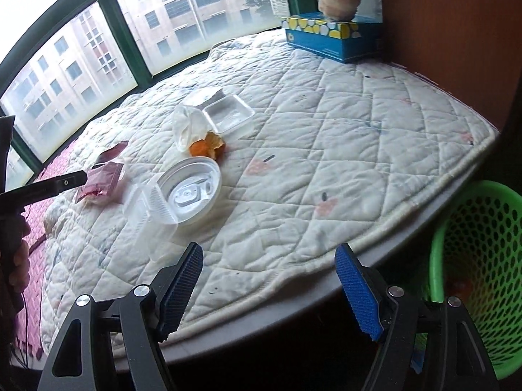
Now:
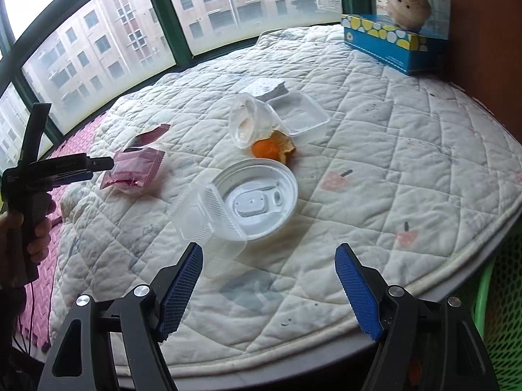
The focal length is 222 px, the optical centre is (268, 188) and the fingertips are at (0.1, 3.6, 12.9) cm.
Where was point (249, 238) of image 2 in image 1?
[180, 222]
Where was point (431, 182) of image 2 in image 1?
[354, 154]
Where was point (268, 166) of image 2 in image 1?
[199, 163]
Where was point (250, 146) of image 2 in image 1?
[188, 149]
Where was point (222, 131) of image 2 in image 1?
[170, 140]
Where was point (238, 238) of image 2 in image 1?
[171, 223]
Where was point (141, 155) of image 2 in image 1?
[104, 168]
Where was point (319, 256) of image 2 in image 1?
[239, 230]
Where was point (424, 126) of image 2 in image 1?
[353, 105]
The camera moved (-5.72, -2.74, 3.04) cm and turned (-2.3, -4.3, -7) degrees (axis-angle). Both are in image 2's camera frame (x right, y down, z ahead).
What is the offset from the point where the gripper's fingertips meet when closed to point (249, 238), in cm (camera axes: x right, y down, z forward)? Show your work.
Match in image 1: (180, 222)
Lens distortion: too large to triangulate
Depth ≈ 18.8 cm
Right of the camera = (x − centre x) × depth ÷ focal length = (249 − 268) × 18.8 ÷ 222 = -1.6 cm
Down from the camera = (y − centre y) × depth ÷ focal length = (238 − 188) × 18.8 ÷ 222 = 4.2 cm
From the fingertips = (right, down, depth) − fingertips = (-1.6, 4.2, 18.8) − (0.1, 3.6, 12.9) = (-1.7, 0.6, 5.9) cm
Would closing now pinch that exact spot? no
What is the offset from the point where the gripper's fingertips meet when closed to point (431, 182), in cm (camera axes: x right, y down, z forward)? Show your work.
Match in image 1: (354, 154)
Lens distortion: too large to triangulate
Depth ≈ 19.0 cm
Right of the camera ≈ 17.4 cm
Down from the camera ≈ -0.7 cm
From the fingertips = (right, down, depth) − fingertips = (17.4, -0.7, 19.0) − (0.1, 3.6, 12.9) = (17.3, -4.3, 6.1) cm
Would closing now pinch that exact spot? no
